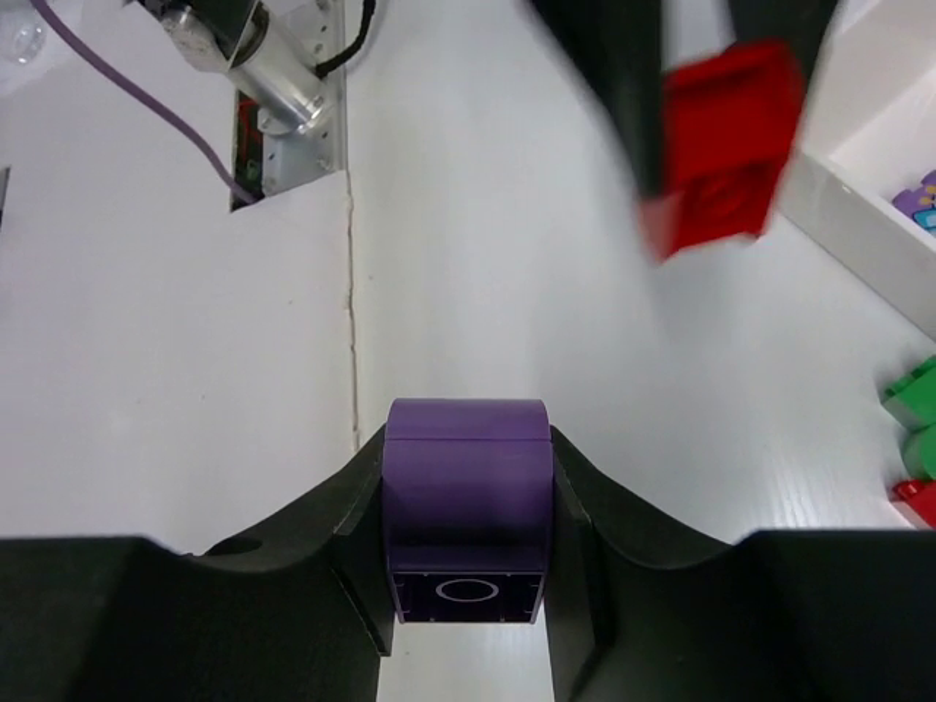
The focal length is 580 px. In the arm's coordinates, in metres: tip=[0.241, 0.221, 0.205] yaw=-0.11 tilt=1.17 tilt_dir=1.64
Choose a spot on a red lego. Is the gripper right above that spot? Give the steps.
Red lego: pixel (733, 106)
Where the gripper would land: (467, 441)
Gap right in the image: about 0.074 m
Gap up in the image: about 0.087 m
Image right, in the arm's axes = (cos(yaw), sin(yaw)) = (cos(-0.11), sin(-0.11)) = (0.994, -0.110)
Image up, in the arm's axes = (-sin(yaw), cos(yaw)) = (0.110, 0.994)
Move = gap right * image right + gap up * image up = 0.074 * (0.994, -0.110) + 0.087 * (0.110, 0.994) = (0.083, 0.078) m
Goal = tip + move = (0.241, 0.221) + (0.083, 0.078) = (0.324, 0.299) m
Distance to move = sqrt(0.083^2 + 0.078^2) = 0.114 m
Lined up (within 0.02 m)? 0.114 >= 0.02, so no
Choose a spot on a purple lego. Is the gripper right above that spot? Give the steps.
Purple lego: pixel (465, 461)
Where the gripper would land: (467, 441)
Gap right in the image: about 0.016 m
Gap up in the image: about -0.009 m
Image right, in the arm's axes = (cos(yaw), sin(yaw)) = (cos(-0.11), sin(-0.11)) = (0.994, -0.110)
Image up, in the arm's axes = (-sin(yaw), cos(yaw)) = (0.110, 0.994)
Move = gap right * image right + gap up * image up = 0.016 * (0.994, -0.110) + (-0.009) * (0.110, 0.994) = (0.015, -0.011) m
Goal = tip + move = (0.241, 0.221) + (0.015, -0.011) = (0.256, 0.210) m
Distance to move = sqrt(0.015^2 + (-0.011)^2) = 0.019 m
Lined up (within 0.02 m)? 0.019 < 0.02, so yes
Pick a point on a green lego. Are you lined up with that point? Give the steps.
Green lego: pixel (908, 401)
Where the gripper would land: (467, 441)
Gap right in the image: about 0.147 m
Gap up in the image: about 0.034 m
Image right, in the arm's axes = (cos(yaw), sin(yaw)) = (cos(-0.11), sin(-0.11)) = (0.994, -0.110)
Image up, in the arm's axes = (-sin(yaw), cos(yaw)) = (0.110, 0.994)
Move = gap right * image right + gap up * image up = 0.147 * (0.994, -0.110) + 0.034 * (0.110, 0.994) = (0.150, 0.018) m
Goal = tip + move = (0.241, 0.221) + (0.150, 0.018) = (0.391, 0.239) m
Distance to move = sqrt(0.150^2 + 0.018^2) = 0.151 m
Lined up (within 0.02 m)? 0.151 >= 0.02, so no
